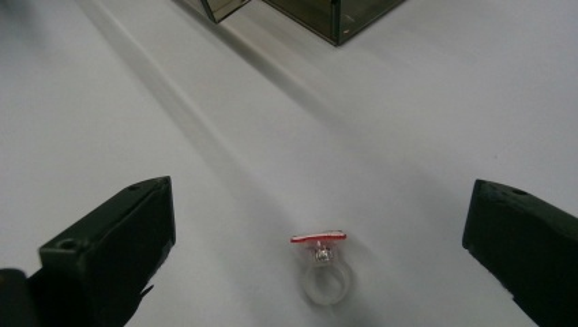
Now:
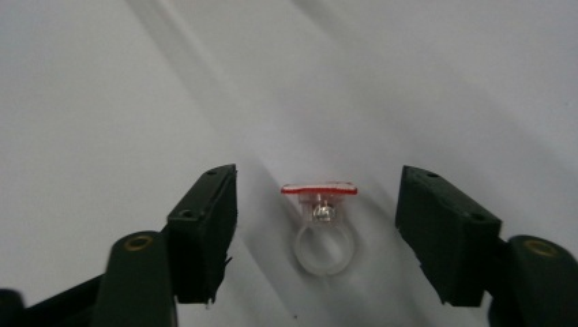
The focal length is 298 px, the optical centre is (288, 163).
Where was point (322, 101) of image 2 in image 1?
[315, 168]
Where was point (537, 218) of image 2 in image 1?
hidden
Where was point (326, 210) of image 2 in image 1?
[325, 253]
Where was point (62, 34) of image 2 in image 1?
[109, 130]
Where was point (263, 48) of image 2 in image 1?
[267, 130]
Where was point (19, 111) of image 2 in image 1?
[78, 192]
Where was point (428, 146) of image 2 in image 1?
[398, 197]
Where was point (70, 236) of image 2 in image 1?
hidden
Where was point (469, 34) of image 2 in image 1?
[420, 109]
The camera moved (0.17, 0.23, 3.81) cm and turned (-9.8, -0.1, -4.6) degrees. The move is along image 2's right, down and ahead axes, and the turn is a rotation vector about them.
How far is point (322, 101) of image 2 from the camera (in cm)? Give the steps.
In image 1: (315, 168)
Lens distortion: small
With the camera's turn undone = (315, 168) rotated by (9.8, 0.1, 4.6) degrees = (317, 119)
Shift in y = 119 - 101 = 18 px
Pixels from centre = 119 - 163 = -44 px
Depth = (focal length * move down - pixels from centre * move ahead) / shift = (298 * 0.23 - (-44) * 3.81) / 18 = (68.54 - (-167.64)) / 18 = 236.18 / 18 = 13.1 cm
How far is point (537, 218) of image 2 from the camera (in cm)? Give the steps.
In image 1: hidden, so can't triangulate
Estimated depth ~ 10.2 cm
